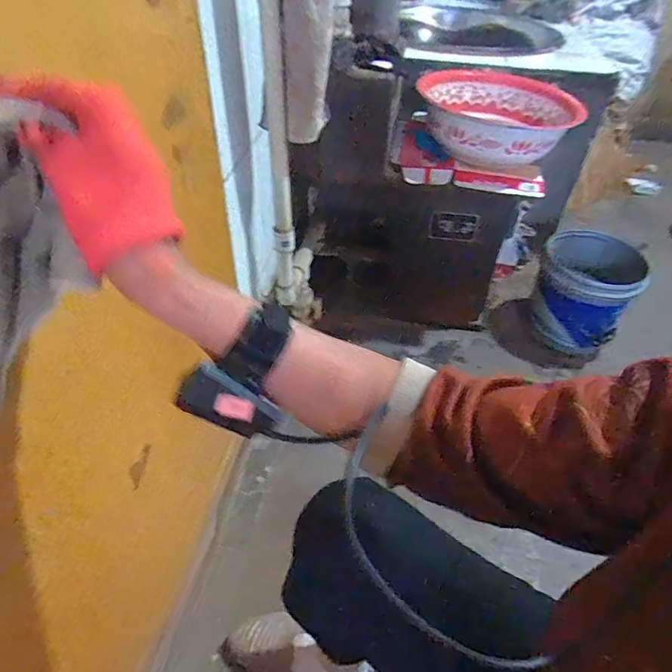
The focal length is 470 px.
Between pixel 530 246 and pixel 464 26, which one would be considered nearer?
pixel 530 246

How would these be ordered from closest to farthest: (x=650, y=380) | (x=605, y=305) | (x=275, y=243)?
(x=650, y=380) < (x=275, y=243) < (x=605, y=305)

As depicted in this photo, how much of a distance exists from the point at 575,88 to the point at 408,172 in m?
0.637

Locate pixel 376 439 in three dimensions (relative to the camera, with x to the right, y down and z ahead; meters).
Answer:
(0.031, 0.079, 0.356)

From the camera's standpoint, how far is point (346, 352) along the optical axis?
1.150ft

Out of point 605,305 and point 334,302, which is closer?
point 605,305

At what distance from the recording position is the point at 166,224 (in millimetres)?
306

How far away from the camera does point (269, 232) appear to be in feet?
3.151

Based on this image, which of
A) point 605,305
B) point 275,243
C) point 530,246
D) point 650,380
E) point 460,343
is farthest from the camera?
point 530,246

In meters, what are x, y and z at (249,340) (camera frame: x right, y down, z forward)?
(-0.062, 0.003, 0.336)

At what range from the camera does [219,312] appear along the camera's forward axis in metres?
0.323

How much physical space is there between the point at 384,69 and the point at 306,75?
11.39 inches

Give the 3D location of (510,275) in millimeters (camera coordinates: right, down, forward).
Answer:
(589, -202, 1571)

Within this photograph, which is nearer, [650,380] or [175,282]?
[650,380]

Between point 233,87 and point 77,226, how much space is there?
596 millimetres

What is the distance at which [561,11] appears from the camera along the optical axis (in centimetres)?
188.6

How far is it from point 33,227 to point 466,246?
1.139 metres

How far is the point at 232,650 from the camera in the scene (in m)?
0.766

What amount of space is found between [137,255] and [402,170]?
941 millimetres

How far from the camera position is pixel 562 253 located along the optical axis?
52.55 inches

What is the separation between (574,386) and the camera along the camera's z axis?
0.279 m

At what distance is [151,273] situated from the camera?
30.5cm

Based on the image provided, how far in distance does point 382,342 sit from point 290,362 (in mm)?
985
